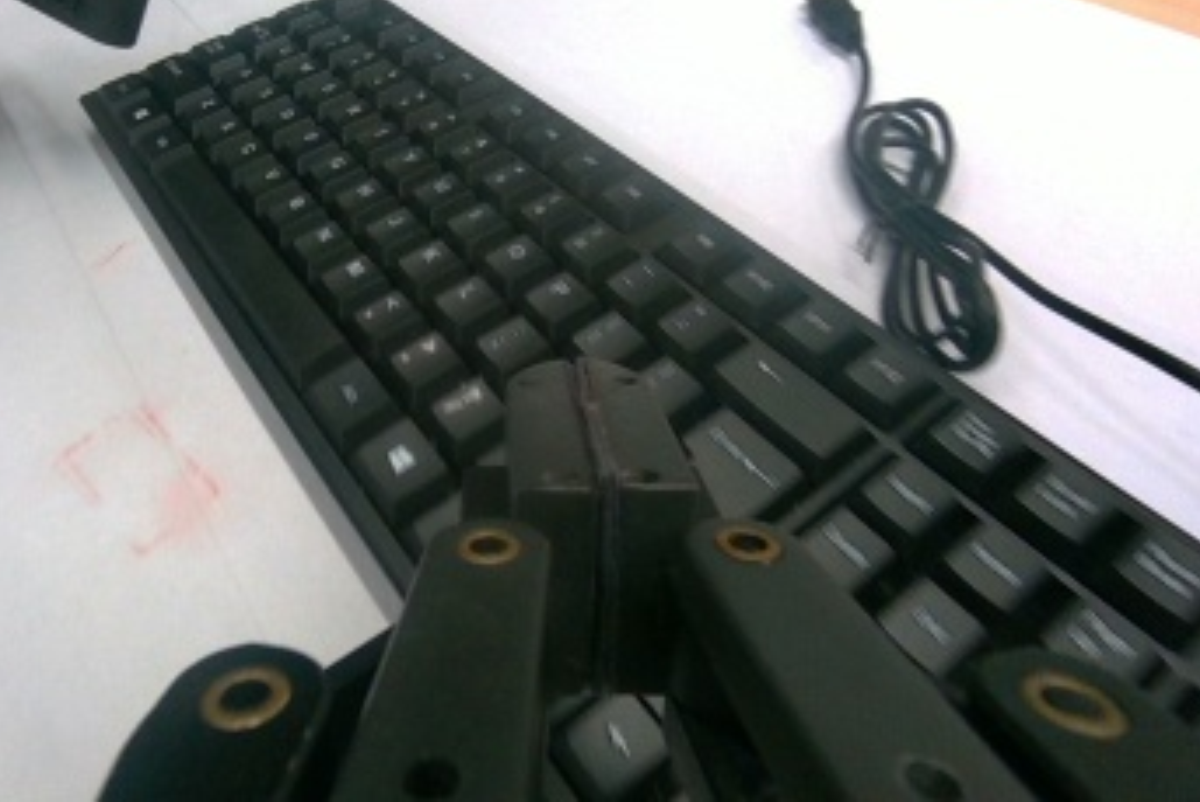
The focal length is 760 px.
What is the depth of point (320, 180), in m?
0.235
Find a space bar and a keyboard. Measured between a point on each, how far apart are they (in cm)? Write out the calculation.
Space bar: pixel (278, 306), depth ≈ 20.4 cm
Keyboard: pixel (425, 239), depth ≈ 21.3 cm
Difference across the image ≈ 4.3 cm
Depth difference = 21.3 − 20.4 = 0.9 cm
Total distance = √(difference across the image² + depth difference²) = √(4.3² + 0.9²) = 4.4 cm
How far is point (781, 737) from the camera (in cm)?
5.2
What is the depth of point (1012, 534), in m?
0.148
